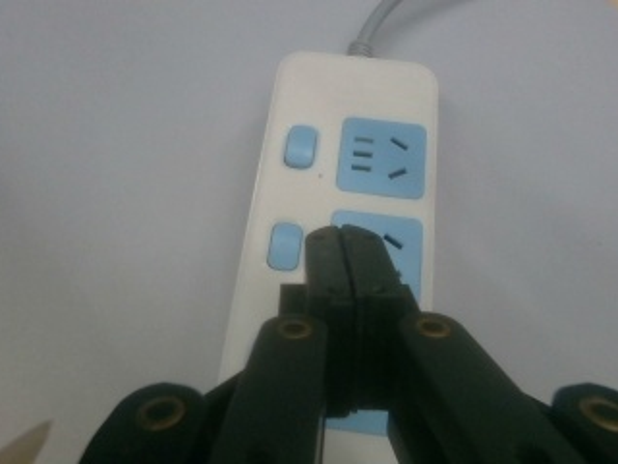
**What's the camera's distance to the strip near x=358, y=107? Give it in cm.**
Its depth is about 17.8 centimetres.

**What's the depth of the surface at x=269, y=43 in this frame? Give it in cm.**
22.6 centimetres from the camera.

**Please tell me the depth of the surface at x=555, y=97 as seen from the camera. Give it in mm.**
218 millimetres or so.

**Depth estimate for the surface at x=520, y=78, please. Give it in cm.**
That's 22.2 centimetres.

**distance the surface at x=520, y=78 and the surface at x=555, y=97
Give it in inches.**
Approximately 0.8 inches.

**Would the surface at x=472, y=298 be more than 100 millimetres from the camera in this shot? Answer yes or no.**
yes

